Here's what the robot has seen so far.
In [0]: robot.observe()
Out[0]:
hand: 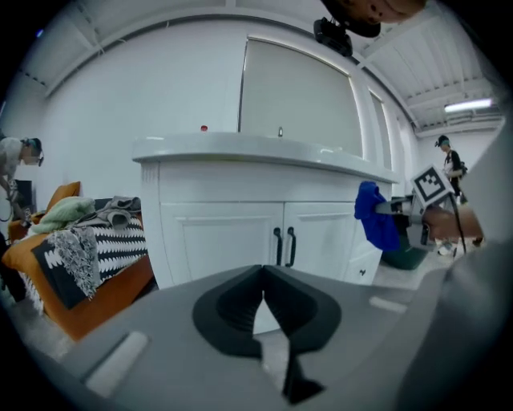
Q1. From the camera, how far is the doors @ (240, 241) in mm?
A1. 278 mm

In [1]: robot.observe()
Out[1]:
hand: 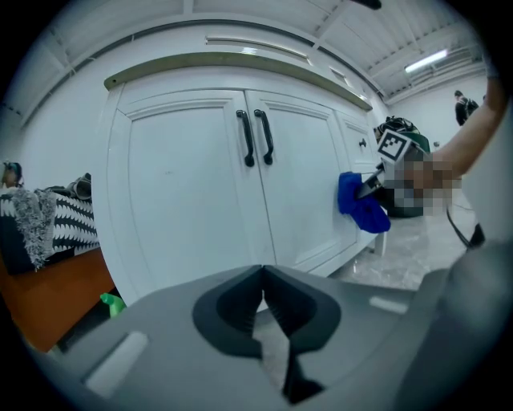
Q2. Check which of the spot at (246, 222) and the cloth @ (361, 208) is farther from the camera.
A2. the cloth @ (361, 208)

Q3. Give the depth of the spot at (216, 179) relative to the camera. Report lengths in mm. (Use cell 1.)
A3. 196 mm

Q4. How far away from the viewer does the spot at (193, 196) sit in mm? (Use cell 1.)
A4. 185 mm

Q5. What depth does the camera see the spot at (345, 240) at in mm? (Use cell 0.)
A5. 361 mm

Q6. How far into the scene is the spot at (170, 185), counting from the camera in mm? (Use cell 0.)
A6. 223 mm

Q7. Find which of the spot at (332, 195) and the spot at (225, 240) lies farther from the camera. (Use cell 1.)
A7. the spot at (332, 195)

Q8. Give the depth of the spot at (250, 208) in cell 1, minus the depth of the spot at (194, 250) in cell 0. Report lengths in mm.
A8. -40 mm

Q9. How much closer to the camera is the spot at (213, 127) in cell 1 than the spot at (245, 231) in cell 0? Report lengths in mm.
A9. 84 mm

